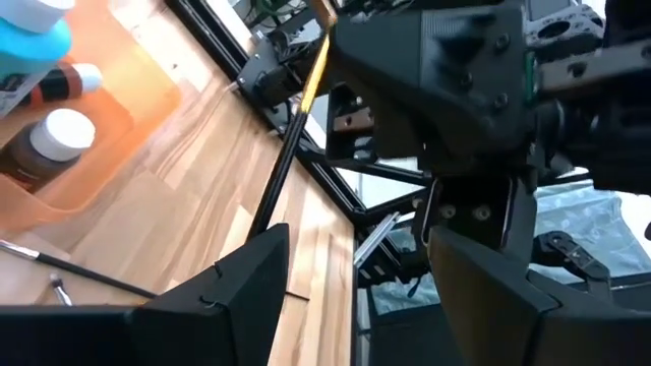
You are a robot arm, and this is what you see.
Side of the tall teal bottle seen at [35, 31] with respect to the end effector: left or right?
left
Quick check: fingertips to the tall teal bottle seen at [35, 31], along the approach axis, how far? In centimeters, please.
7.9 cm
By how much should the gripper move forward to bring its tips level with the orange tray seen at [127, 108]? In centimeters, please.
26.8 cm
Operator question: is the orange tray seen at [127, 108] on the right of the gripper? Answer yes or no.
no
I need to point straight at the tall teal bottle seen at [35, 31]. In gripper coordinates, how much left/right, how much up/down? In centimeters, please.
left by 15.3 cm, then up by 7.2 cm
